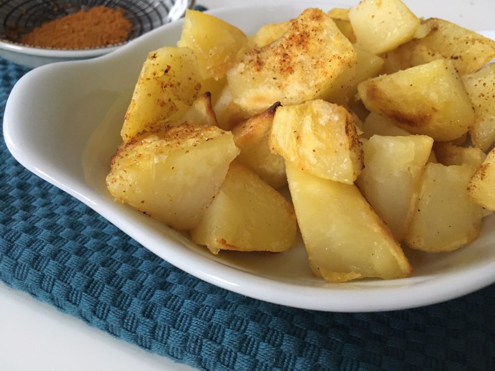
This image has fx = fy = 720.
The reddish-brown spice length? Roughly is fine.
5 centimetres
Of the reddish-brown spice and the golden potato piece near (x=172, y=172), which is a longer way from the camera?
the reddish-brown spice
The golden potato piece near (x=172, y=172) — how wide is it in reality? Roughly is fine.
3 centimetres
